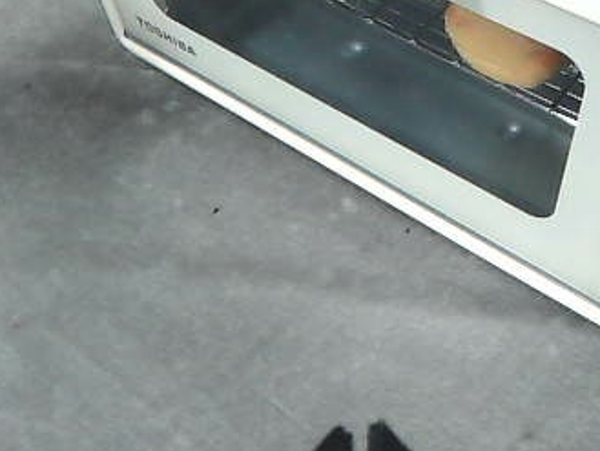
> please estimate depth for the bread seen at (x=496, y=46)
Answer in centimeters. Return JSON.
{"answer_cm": 31.3}
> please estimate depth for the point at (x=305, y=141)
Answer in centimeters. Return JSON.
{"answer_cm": 41.8}
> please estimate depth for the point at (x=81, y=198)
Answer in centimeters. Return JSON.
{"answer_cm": 44.9}
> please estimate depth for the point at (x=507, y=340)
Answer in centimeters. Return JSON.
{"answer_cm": 37.2}
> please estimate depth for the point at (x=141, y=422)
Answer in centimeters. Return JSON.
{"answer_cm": 37.1}
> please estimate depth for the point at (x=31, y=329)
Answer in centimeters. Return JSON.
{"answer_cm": 40.5}
